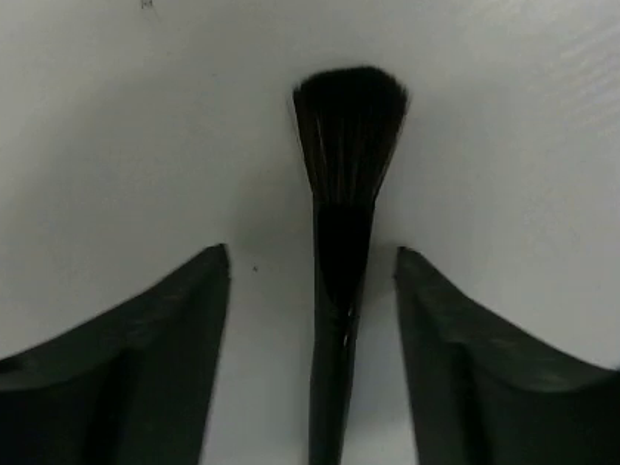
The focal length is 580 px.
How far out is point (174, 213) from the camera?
0.513 feet

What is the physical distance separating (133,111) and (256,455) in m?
0.114

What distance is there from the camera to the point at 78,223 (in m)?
0.163

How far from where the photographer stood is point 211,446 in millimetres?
193

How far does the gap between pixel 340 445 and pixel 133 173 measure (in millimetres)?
100

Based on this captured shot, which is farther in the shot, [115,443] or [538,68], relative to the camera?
[538,68]

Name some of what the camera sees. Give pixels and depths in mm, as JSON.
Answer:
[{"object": "black flared-head brush", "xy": [347, 127], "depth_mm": 129}]

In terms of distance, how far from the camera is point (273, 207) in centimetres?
15.0

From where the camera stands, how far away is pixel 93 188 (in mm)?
157

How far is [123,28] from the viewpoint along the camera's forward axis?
0.136 m

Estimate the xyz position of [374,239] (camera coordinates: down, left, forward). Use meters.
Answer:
(0.002, -0.017, 0.149)

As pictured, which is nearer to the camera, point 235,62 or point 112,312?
point 112,312

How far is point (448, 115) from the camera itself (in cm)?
13.1

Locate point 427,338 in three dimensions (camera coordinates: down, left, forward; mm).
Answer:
(17, -19, 95)

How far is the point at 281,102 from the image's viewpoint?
0.450ft

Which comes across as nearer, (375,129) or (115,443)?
(115,443)

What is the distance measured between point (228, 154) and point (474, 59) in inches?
2.51

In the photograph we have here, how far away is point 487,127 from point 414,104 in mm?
18
